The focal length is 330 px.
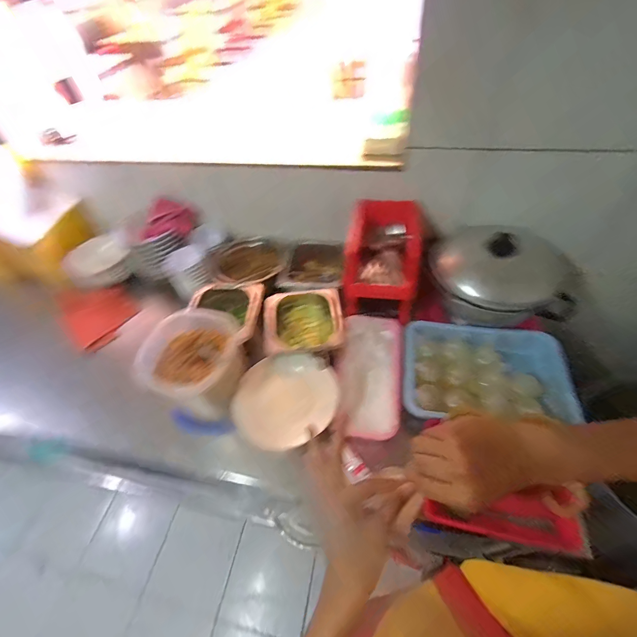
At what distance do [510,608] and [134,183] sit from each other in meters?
1.328

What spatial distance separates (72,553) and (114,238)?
1.316 metres

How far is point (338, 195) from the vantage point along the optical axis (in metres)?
0.793

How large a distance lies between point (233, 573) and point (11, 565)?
1.356 metres

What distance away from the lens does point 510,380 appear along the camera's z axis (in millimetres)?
639

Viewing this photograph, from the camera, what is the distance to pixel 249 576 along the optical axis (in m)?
1.188

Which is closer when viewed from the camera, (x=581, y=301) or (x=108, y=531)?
(x=581, y=301)

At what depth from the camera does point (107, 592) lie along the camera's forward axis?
1.435 metres

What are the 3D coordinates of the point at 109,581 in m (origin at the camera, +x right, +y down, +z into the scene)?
(-0.905, 1.143, 1.425)

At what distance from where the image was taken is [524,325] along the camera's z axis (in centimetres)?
69.3

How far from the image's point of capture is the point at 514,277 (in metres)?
0.658

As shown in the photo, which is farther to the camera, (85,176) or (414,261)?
(85,176)

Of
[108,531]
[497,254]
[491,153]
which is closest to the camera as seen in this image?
[491,153]

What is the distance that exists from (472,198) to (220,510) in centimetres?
137.9

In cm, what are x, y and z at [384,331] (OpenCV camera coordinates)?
(14.7, 3.0, 73.5)

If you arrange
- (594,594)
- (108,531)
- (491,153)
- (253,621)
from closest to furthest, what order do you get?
(594,594), (491,153), (253,621), (108,531)

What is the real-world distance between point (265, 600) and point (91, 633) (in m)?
0.927

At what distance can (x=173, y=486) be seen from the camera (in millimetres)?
1319

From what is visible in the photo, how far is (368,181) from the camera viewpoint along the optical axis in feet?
2.438

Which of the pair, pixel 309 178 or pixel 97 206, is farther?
pixel 97 206

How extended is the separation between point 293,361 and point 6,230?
33.81 inches

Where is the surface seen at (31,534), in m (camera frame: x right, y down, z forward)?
(-1.560, 1.171, 1.783)

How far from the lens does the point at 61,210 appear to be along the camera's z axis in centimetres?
96.4
